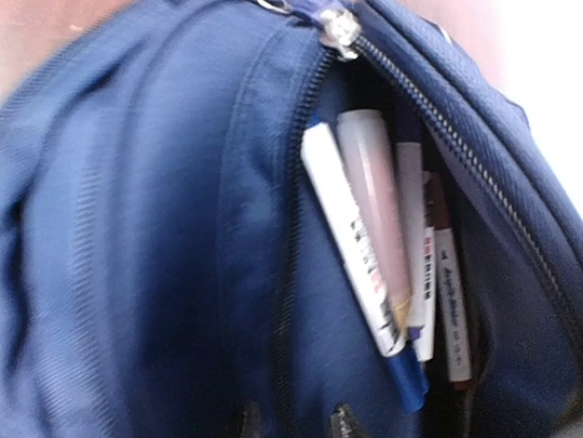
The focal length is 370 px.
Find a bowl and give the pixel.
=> I'd need a view that shows the bowl, and this one doesn't.
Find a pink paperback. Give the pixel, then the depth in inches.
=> I can't answer that: there isn't a pink paperback in the photo.
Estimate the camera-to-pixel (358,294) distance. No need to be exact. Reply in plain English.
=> 5 in, roughly.
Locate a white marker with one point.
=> (353,237)
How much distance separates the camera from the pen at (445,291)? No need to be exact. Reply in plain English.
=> Close to 7 in.
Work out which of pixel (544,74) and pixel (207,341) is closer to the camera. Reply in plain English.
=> Closer: pixel (207,341)
